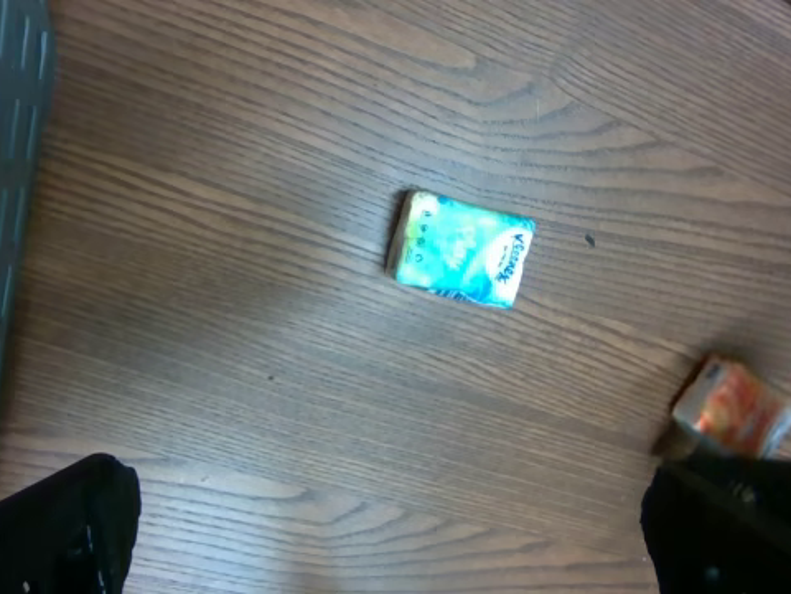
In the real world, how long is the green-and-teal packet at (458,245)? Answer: roughly 3.0 inches
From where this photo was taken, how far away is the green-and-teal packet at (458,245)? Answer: roughly 11.7 inches
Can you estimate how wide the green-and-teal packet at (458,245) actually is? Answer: roughly 2.0 inches
